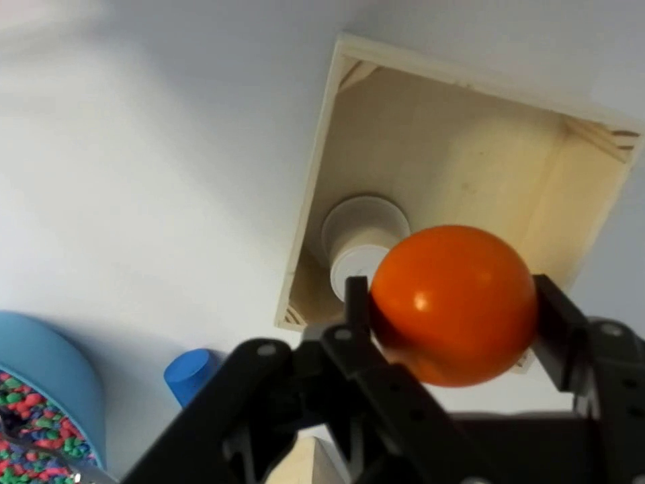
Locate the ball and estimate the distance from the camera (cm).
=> (454, 306), 13 cm
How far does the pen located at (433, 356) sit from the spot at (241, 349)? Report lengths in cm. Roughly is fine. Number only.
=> Not in this picture.
